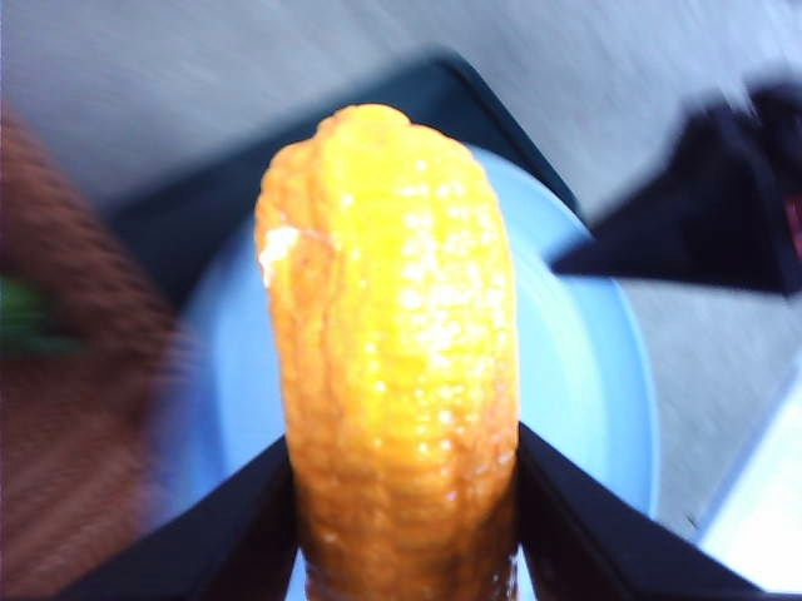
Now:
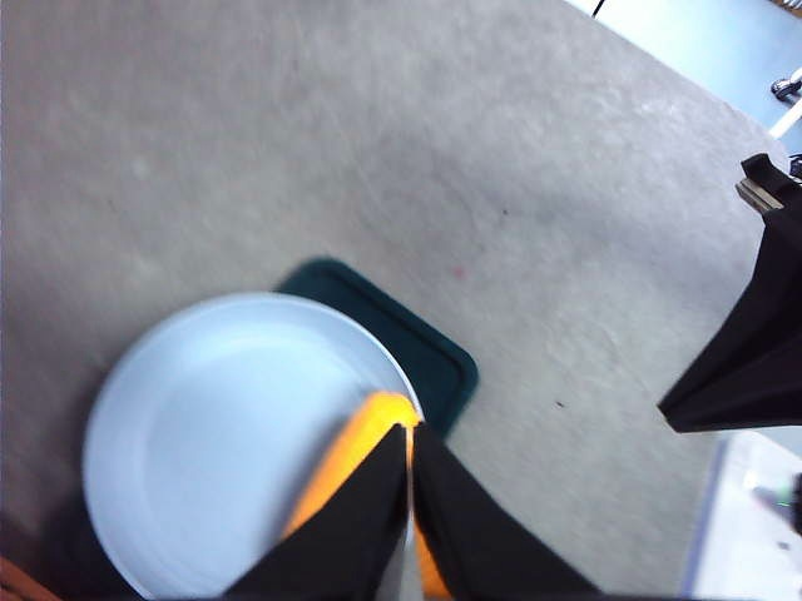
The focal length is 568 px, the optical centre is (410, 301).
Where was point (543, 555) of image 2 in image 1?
on the gripper
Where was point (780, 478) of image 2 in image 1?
out of view
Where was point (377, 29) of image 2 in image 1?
out of view
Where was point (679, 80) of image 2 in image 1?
out of view
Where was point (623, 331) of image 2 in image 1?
hidden
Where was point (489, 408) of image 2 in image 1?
hidden
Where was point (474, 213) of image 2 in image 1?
[611, 65]
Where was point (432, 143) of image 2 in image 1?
out of view
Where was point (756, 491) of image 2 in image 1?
out of view
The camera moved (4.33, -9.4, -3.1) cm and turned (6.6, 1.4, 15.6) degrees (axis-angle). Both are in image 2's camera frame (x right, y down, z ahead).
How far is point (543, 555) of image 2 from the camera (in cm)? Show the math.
Same point in image 1: it moves with the camera, so can't triangulate
Depth by eye ≈ 7.4 cm
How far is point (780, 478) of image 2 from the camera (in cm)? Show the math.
Same point in image 1: out of view, so can't triangulate
Depth by eye ≈ 46.9 cm
